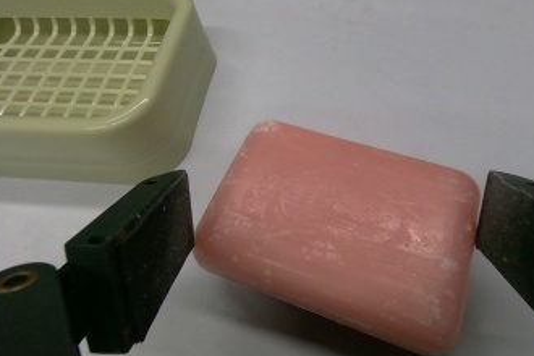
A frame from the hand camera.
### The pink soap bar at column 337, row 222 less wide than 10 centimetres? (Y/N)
Y

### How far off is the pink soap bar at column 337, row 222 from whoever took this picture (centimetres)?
Looks like 8.1 centimetres.

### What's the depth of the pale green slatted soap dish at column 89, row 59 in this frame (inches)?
Estimated at 6.3 inches.

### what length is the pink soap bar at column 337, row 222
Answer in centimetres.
Approximately 6.1 centimetres.

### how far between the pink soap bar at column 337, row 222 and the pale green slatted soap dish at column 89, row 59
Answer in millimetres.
It's about 146 millimetres.

